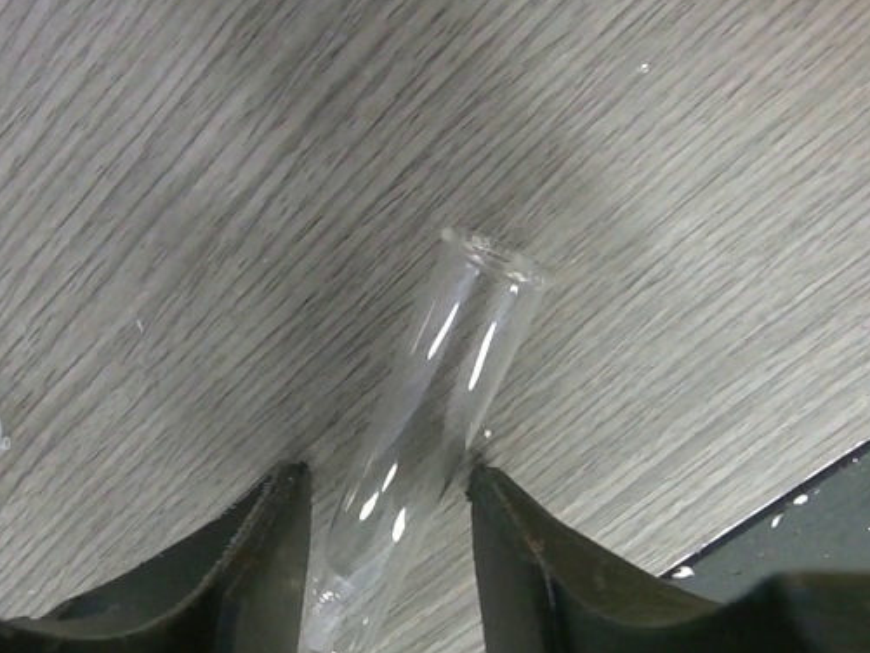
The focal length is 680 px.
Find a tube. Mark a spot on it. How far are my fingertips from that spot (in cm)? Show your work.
Where the fingertips would meet: pixel (389, 481), depth ≈ 14.9 cm
Tube: pixel (481, 290), depth ≈ 13.3 cm
Ahead = object depth - fingertip depth = 13.3 - 14.9 = -1.6 cm
Right of the fingertips ≈ 1.8 cm
Down from the fingertips ≈ -3.9 cm
Distance = √(ahead² + right² + down²) = √((-1.6)² + 1.8² + (-3.9)²) = 4.6 cm
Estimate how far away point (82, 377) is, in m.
0.143
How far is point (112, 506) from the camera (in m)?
0.156
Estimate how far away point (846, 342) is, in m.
0.138
